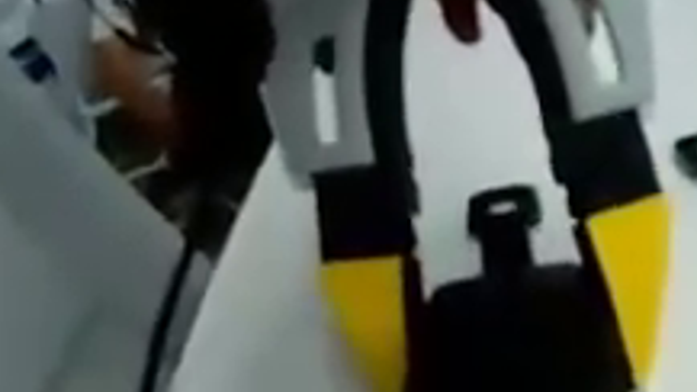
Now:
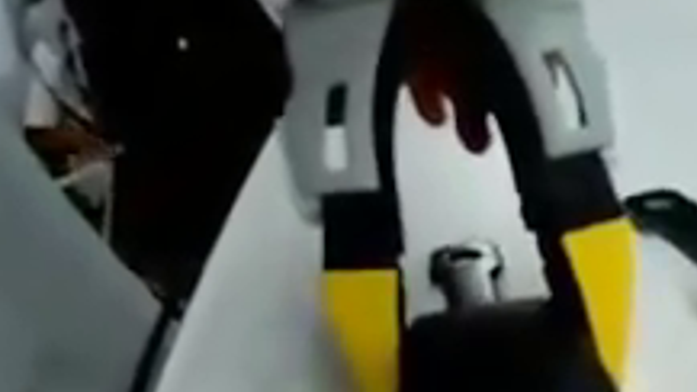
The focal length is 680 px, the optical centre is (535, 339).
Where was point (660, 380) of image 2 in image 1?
[696, 356]
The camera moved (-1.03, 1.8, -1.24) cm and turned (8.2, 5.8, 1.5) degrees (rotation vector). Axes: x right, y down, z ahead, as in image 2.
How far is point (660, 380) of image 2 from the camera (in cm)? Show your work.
Match in image 1: (696, 356)
Lens distortion: small
With the camera's turn undone = (696, 356) rotated by (-8.2, -5.8, -1.5) degrees = (628, 450)
Disparity in y = 450 − 380 = 70 px
Pixels from centre = 450 − 339 = 111 px
Depth = (focal length × move down − pixels from centre × move ahead) ÷ disparity = (680 × 1.8 − 111 × (-1.24)) ÷ 70 = (1224 − (-137.64)) ÷ 70 = 1361.64 ÷ 70 = 19.5 cm
